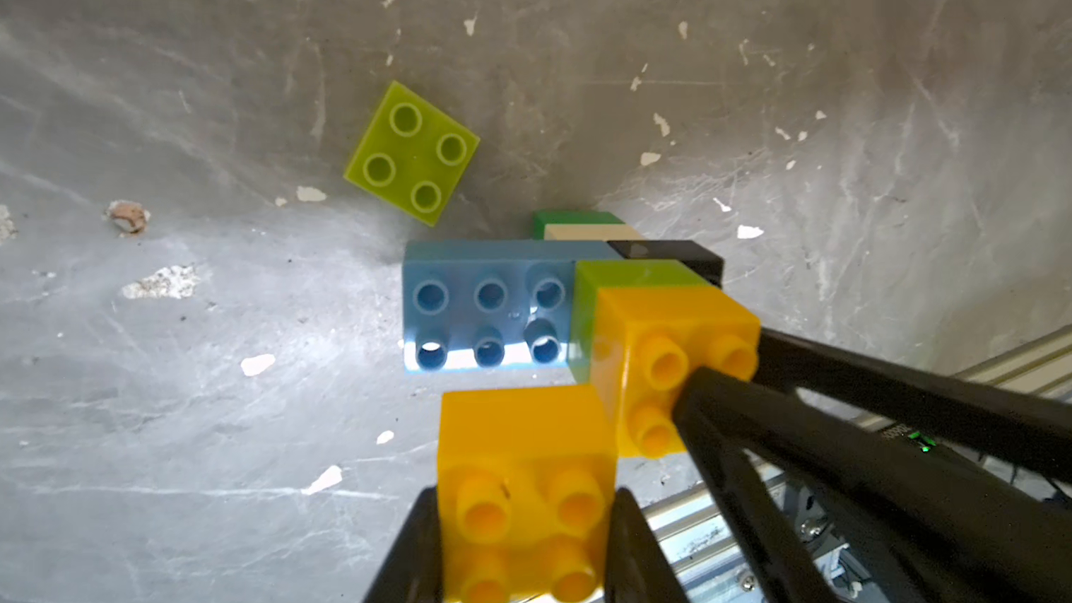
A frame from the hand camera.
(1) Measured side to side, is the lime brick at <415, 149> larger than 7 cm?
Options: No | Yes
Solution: No
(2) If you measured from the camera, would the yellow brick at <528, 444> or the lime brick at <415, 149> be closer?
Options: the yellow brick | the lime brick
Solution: the yellow brick
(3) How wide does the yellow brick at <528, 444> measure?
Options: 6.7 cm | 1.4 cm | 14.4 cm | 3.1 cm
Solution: 3.1 cm
